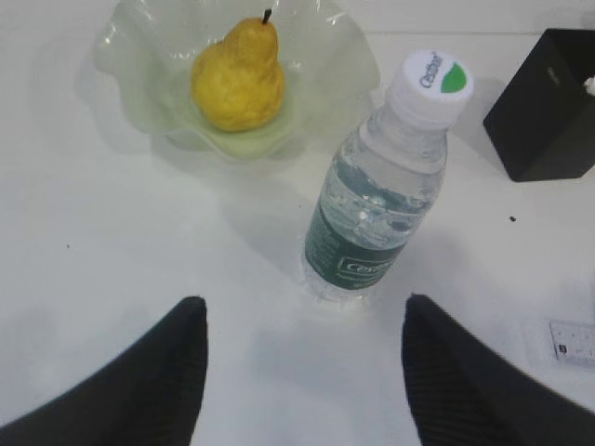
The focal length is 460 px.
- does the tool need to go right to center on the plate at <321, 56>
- Yes
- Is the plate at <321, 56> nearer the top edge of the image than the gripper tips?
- Yes
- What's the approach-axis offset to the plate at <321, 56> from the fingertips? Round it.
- 14 inches
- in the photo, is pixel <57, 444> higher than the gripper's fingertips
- No
